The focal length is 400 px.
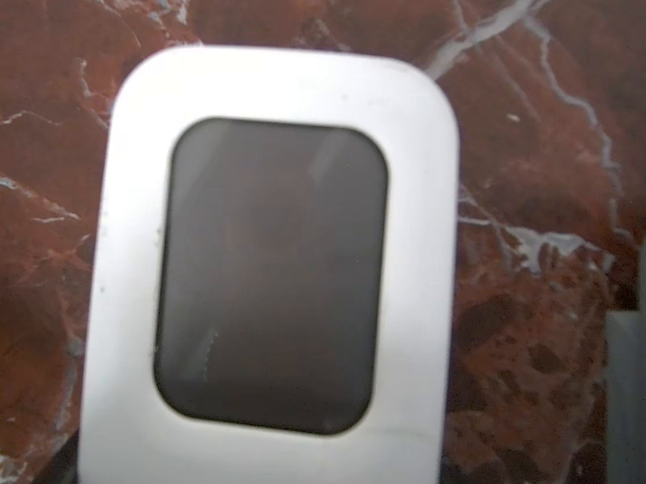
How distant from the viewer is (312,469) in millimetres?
79

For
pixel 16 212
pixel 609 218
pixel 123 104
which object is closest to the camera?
pixel 123 104

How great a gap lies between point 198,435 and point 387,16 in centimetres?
11.0

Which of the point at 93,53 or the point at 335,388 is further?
the point at 93,53

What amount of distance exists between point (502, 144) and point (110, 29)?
0.385 feet

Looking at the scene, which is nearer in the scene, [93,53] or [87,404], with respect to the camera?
[87,404]

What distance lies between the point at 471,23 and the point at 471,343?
0.275 feet

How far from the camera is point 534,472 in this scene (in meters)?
0.126

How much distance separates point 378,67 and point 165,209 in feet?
0.159

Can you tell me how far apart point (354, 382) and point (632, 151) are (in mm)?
102

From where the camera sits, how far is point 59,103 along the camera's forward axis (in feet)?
0.335

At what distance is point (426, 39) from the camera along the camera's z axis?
0.116m

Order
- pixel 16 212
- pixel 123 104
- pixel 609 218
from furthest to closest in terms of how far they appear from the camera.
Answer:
pixel 609 218
pixel 16 212
pixel 123 104

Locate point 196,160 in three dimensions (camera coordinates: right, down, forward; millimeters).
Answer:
(-24, -15, 72)

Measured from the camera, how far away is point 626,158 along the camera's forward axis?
125 mm

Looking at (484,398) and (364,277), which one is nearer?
(364,277)

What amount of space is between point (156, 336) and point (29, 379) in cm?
6.7

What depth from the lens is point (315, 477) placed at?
0.079 metres

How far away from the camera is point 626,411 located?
124mm

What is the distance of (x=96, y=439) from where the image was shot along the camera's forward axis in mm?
71

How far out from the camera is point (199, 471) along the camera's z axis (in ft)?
0.245

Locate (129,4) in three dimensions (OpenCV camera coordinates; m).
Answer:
(-0.057, -0.066, 0.103)

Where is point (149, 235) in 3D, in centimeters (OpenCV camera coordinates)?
(-3.3, -0.1, 7.1)
